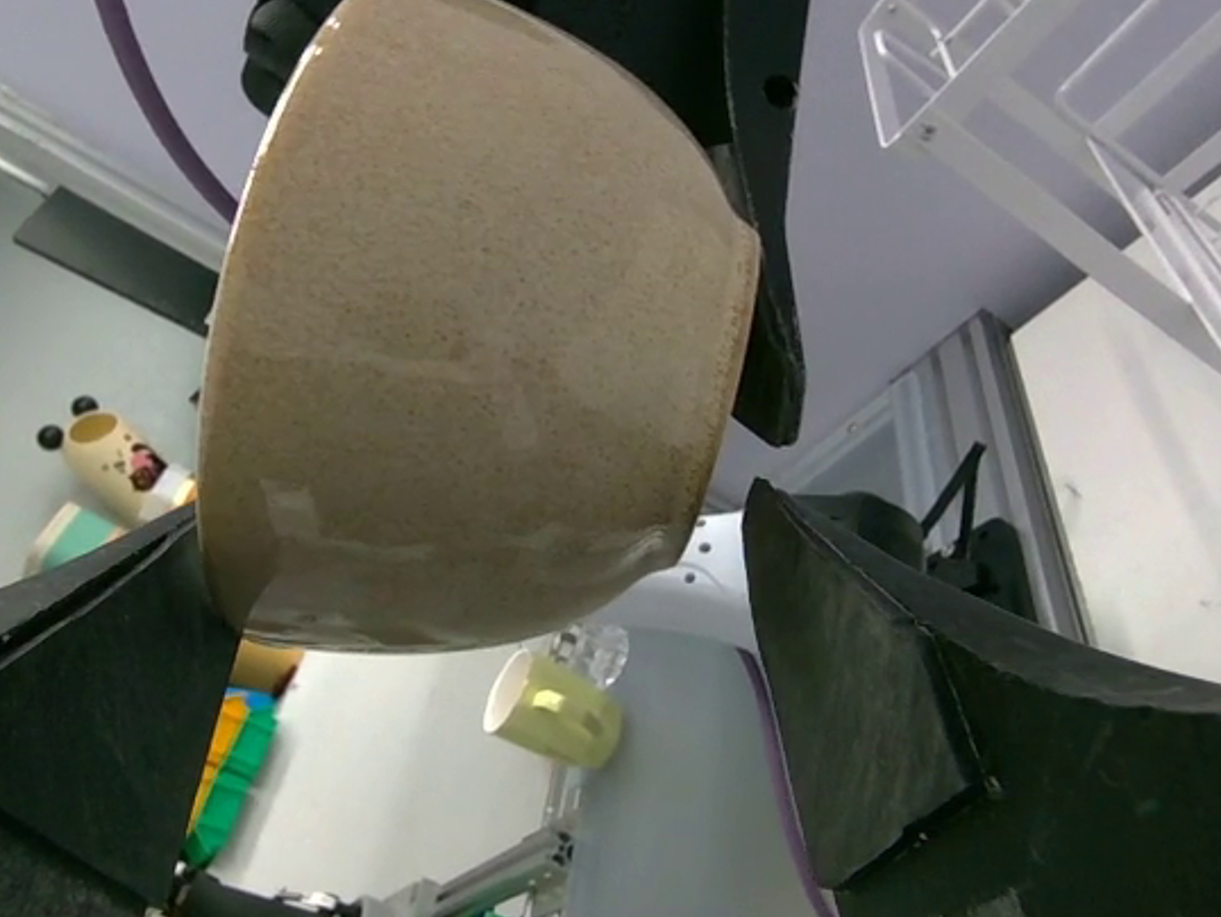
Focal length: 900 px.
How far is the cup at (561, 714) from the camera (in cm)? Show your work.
True span: about 12.2 cm
Edge pixels: (496, 685), (618, 739)
Apparent span = sqrt((618 - 496)^2 + (739 - 685)^2) = 133 px
Distance = focal length * true span / apparent span = 900 * 12.2 / 133 = 82.6 cm
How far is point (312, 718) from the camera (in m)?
2.184
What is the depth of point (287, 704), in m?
2.207
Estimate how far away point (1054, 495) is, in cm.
52.0
